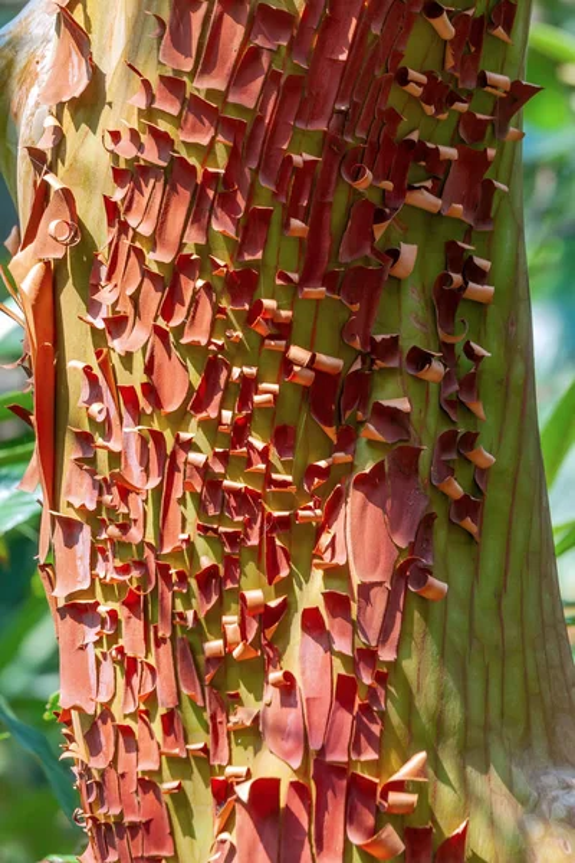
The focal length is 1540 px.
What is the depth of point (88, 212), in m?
0.843
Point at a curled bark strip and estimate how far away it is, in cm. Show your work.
Pixel: (315, 675)
Edge pixels: (314, 609), (316, 750)
Span in the image = √((316 - 314)² + (750 - 609)²) = 141 px
True span ≈ 7.2 cm
Depth = focal length × true span / span in the image = 1540 × 7.2 / 141 = 78.6 cm
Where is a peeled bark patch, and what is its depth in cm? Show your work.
Pixel: (370, 527)
Edge pixels: (368, 471), (371, 580)
Span in the image = √((371 - 368)² + (580 - 471)²) = 109 px
True span ≈ 5.6 cm
Depth = focal length × true span / span in the image = 1540 × 5.6 / 109 = 79.1 cm
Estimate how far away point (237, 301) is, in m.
0.798
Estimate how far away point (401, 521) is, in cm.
79.0
